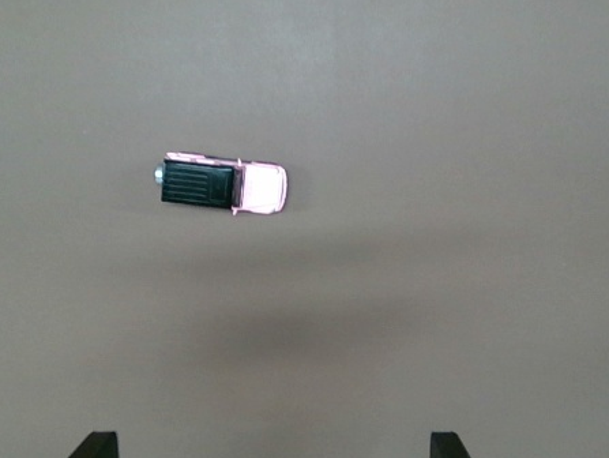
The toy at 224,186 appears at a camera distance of 52.7 centimeters.
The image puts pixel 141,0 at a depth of 53.0 centimeters.
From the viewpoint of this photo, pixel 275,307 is 59.4 centimeters away.
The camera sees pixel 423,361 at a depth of 60.7 centimeters.
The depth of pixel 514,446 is 62.9 centimeters.
